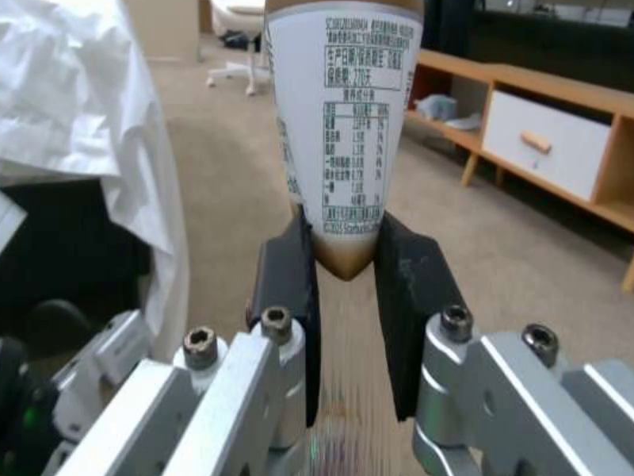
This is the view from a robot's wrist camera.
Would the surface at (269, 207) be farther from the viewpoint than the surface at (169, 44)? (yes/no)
No
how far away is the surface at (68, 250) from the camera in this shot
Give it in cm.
Approx. 63 cm
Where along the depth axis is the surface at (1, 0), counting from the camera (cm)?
Approx. 53 cm
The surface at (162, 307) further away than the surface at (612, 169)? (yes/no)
No
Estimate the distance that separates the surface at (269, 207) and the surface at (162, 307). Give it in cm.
Approx. 76 cm
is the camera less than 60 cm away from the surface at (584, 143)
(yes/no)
No
